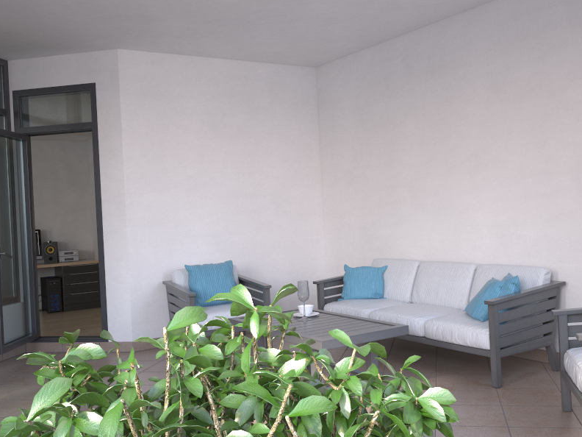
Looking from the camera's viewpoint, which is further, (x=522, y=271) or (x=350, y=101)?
(x=350, y=101)

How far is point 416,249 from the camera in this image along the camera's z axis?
20.3 ft

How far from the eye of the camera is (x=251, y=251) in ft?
22.9

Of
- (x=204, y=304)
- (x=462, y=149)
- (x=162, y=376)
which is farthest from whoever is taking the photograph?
(x=204, y=304)

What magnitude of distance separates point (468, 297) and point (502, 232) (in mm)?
599

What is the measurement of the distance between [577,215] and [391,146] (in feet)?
7.01

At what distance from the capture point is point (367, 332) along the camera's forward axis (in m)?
4.14

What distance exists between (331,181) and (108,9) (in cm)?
316

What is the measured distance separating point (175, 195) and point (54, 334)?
9.47 feet

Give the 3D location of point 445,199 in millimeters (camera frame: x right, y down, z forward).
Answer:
(1391, -169, 5834)

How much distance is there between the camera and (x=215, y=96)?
22.3 ft

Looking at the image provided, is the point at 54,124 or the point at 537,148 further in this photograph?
the point at 54,124

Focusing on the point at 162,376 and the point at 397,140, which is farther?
the point at 397,140

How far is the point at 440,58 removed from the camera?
19.0ft

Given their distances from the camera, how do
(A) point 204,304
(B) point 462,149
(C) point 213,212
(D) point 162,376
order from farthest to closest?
1. (C) point 213,212
2. (A) point 204,304
3. (B) point 462,149
4. (D) point 162,376

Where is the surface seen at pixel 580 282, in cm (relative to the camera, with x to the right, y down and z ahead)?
(212, 46, 473)

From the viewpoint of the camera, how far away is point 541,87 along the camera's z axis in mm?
4932

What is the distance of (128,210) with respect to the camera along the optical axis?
6.27 meters

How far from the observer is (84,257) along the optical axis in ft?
35.5

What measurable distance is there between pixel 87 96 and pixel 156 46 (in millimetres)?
830

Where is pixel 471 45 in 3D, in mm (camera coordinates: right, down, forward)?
(1531, -1469, 5491)

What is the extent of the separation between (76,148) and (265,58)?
509 centimetres

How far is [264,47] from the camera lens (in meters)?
6.44
